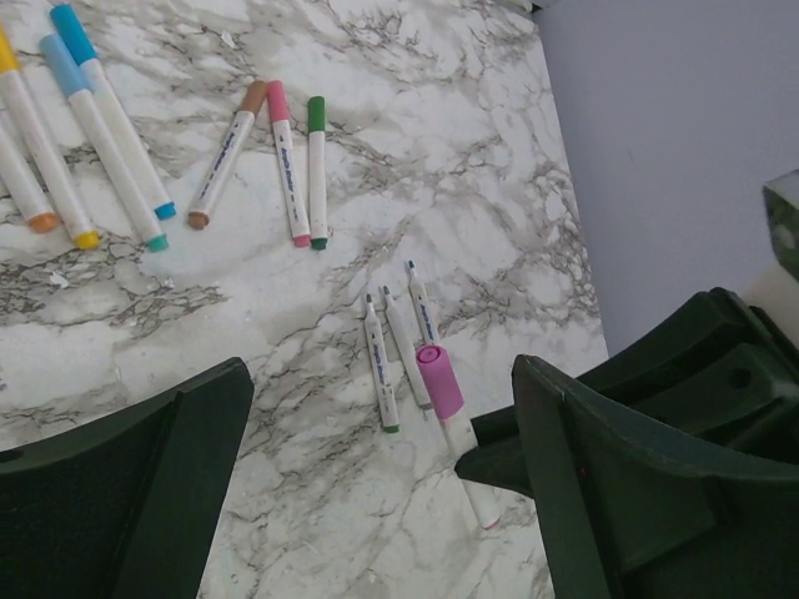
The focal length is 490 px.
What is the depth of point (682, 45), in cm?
62.5
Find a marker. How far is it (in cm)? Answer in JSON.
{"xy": [220, 171], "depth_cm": 31.4}
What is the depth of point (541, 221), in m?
0.63
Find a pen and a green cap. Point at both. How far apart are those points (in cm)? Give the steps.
Pen: pixel (276, 94), depth ≈ 35.5 cm
Green cap: pixel (317, 102), depth ≈ 38.1 cm
Offset in the image plane ≈ 2.6 cm
Depth offset = 38.1 - 35.5 = 2.6 cm
Distance = √(offset in the image plane² + depth offset²) = √(2.6² + 2.6²) = 3.7 cm
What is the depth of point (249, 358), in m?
0.32
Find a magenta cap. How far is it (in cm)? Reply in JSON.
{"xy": [433, 362], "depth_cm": 18.0}
